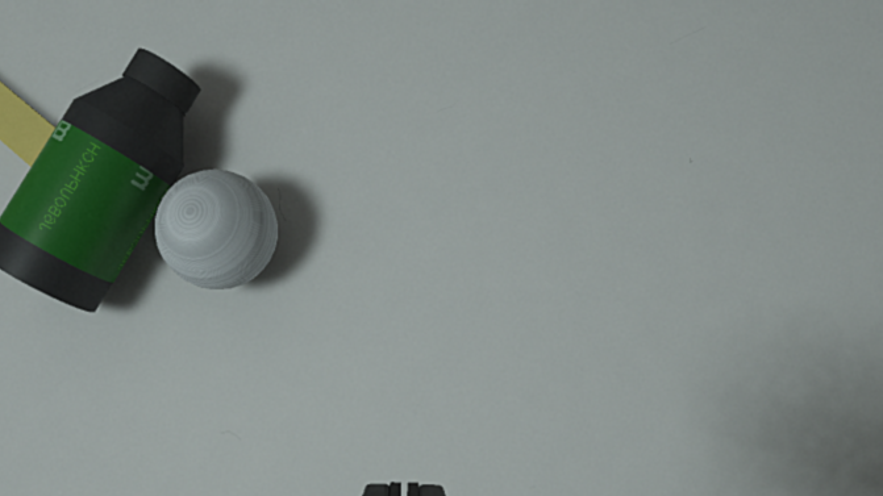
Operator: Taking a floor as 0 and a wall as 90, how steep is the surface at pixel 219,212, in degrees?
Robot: 26 deg.
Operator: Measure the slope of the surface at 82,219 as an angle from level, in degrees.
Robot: 41 deg.
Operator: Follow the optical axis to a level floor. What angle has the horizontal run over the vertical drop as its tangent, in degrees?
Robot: 18 deg.
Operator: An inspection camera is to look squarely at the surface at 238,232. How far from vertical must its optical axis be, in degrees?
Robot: 49 deg.
